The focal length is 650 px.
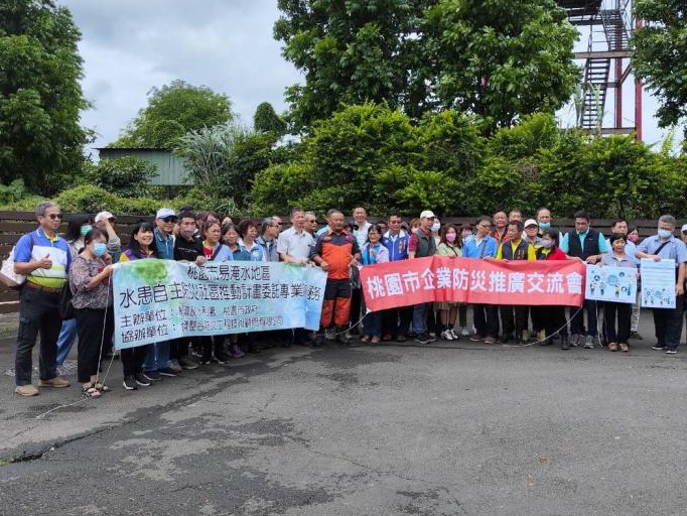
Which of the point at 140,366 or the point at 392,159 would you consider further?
the point at 392,159

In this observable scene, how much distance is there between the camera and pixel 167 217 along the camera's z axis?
788 centimetres

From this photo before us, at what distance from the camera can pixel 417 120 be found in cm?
1835

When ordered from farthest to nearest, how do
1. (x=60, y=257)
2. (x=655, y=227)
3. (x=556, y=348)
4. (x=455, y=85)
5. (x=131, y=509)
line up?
(x=455, y=85) > (x=655, y=227) > (x=556, y=348) > (x=60, y=257) > (x=131, y=509)

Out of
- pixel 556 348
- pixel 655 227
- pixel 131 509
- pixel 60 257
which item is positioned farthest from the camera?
pixel 655 227

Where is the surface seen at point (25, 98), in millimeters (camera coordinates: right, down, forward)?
(-10440, -5277, 21760)

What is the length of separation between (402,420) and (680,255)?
17.8 ft

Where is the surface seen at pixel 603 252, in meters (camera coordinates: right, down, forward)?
(3.85, -0.08, 9.42)

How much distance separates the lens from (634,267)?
8930 mm

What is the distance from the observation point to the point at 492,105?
56.6 ft

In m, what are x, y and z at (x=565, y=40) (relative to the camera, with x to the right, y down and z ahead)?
(6.41, -6.26, 18.12)

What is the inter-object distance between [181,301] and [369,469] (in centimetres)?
366

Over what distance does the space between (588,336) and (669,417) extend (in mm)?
3627

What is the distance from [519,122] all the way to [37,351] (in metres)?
12.7

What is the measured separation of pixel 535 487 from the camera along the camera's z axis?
4.23 metres

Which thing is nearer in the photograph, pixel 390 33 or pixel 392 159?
pixel 392 159

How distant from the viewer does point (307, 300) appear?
9166mm

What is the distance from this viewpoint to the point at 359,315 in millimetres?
10198

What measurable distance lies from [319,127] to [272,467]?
36.7 ft

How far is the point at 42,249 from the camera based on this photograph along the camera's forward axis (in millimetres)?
6467

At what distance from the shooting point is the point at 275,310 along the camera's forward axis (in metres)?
8.84

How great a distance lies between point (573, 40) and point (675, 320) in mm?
12680

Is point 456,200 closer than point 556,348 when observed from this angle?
No
